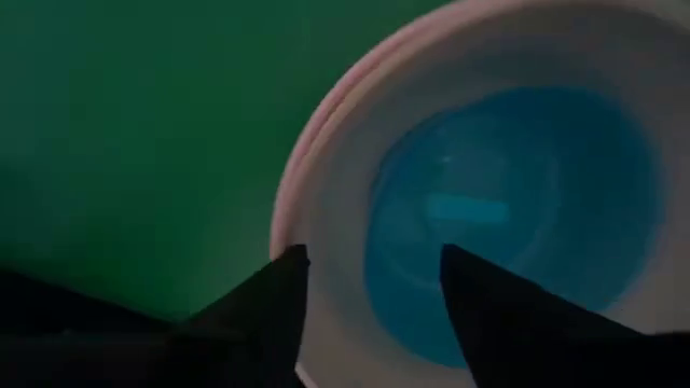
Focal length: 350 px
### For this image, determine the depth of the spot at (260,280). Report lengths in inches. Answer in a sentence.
The spot at (260,280) has a depth from the camera of 3.0 inches.

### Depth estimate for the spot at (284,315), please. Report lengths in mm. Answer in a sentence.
The spot at (284,315) is at a depth of 75 millimetres.

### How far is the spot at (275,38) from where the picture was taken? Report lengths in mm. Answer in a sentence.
From where the picture was taken, the spot at (275,38) is about 210 millimetres away.

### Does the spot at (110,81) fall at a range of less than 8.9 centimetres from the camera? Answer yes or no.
no

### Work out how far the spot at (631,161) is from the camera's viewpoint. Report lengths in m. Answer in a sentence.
Looking through the camera, the spot at (631,161) is about 0.142 metres away.

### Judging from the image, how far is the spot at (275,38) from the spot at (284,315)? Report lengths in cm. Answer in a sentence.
distance from the spot at (275,38) to the spot at (284,315) is roughly 18.4 centimetres

